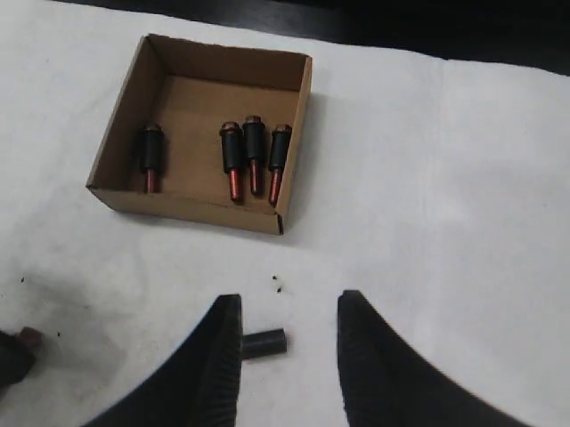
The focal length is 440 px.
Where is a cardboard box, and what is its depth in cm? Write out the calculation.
Pixel: (191, 205)
Edge pixels: (111, 118), (299, 145)
Span in the image = sqrt((299 - 111)**2 + (145 - 118)**2) = 190 px
Real span ~ 15.2 cm
Distance = focal length * real span / span in the image = 440 * 15.2 / 190 = 35.2 cm
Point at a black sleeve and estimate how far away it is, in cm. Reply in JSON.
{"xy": [264, 344], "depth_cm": 31.4}
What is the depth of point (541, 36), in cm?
44.0
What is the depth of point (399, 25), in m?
0.45
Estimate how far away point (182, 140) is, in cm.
39.5
